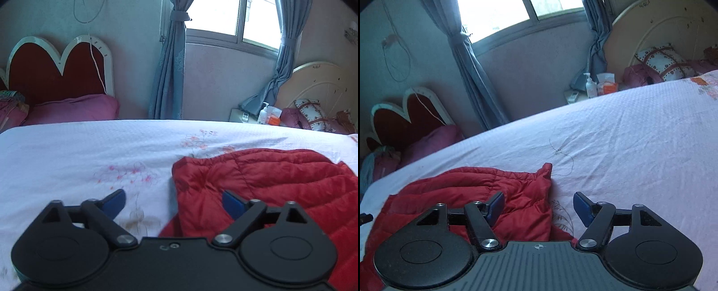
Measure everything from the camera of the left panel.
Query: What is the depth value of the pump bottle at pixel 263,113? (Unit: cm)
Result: 102.0 cm
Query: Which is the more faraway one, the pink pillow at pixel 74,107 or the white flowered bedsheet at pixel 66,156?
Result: the pink pillow
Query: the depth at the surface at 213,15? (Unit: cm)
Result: 81.2 cm
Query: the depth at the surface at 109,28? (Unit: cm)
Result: 75.4 cm
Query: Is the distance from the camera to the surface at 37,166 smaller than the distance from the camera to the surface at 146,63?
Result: yes
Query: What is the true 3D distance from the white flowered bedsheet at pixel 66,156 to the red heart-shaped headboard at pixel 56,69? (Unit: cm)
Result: 97.5 cm
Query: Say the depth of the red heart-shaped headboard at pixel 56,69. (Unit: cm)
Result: 78.9 cm
